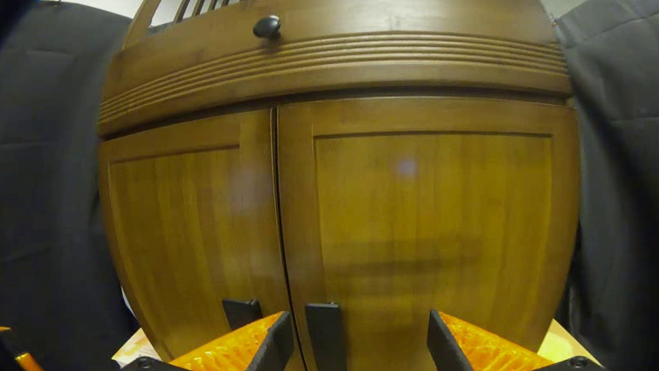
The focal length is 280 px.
(1) Camera-to-spot at (539, 133) range? A rough figure will do.
Solution: 18 cm
(2) What's the depth to the spot at (330, 359)? A rough figure will do.
Solution: 22 cm
(3) Depth of the spot at (585, 182) from the viewer? A rough figure will do.
Solution: 65 cm
(4) Depth to the spot at (338, 232), please. A rough figure will do.
Solution: 23 cm
